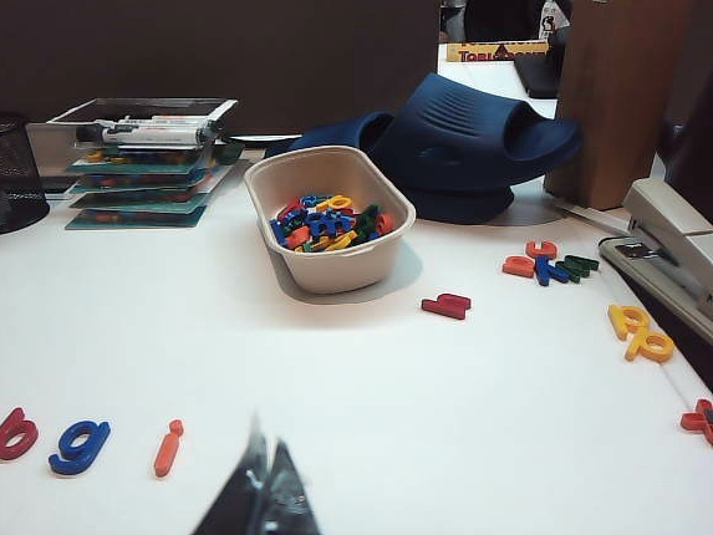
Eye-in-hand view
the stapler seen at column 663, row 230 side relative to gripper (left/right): right
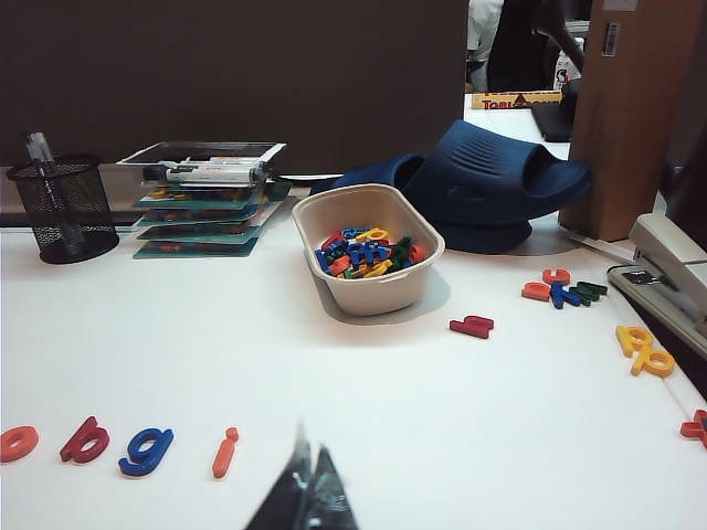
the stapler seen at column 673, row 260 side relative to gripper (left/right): right
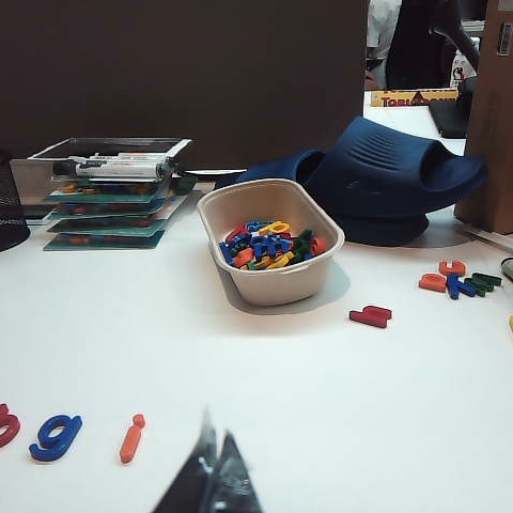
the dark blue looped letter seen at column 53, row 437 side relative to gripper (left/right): left
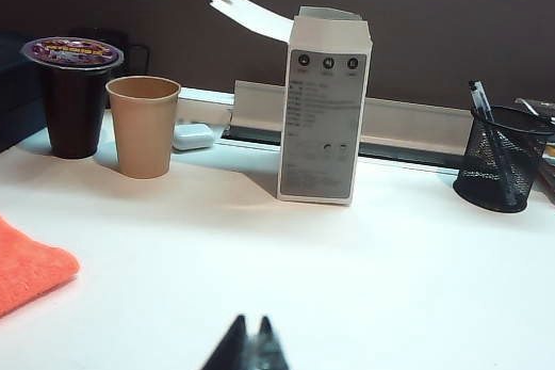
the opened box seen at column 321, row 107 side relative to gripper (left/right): right
